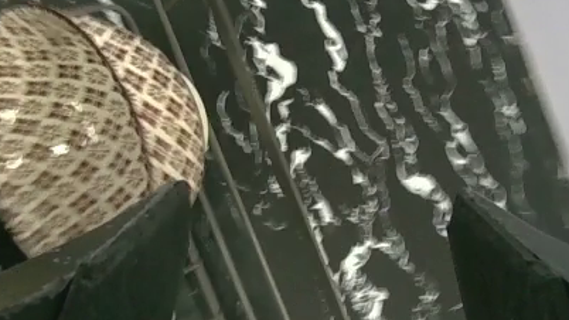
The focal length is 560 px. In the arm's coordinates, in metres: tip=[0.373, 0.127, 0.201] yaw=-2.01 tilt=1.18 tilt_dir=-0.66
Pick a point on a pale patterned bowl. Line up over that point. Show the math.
Pale patterned bowl: pixel (33, 130)
Where the gripper would land: (167, 240)
Error right in the picture: about -0.073 m
Error up in the picture: about 0.042 m
Picture right, in the arm's axes = (cos(yaw), sin(yaw)) = (cos(-2.01), sin(-2.01)) = (-0.425, -0.905)
Picture up, in the arm's axes = (-sin(yaw), cos(yaw)) = (0.905, -0.425)
Move = error right * picture right + error up * picture up = -0.073 * (-0.425, -0.905) + 0.042 * (0.905, -0.425) = (0.069, 0.048) m
Target = tip + move = (0.373, 0.127) + (0.069, 0.048) = (0.442, 0.175) m
Length of the move = sqrt(0.069^2 + 0.048^2) = 0.084 m
Lined up before the move (within 0.02 m)? 0.084 >= 0.02, so no
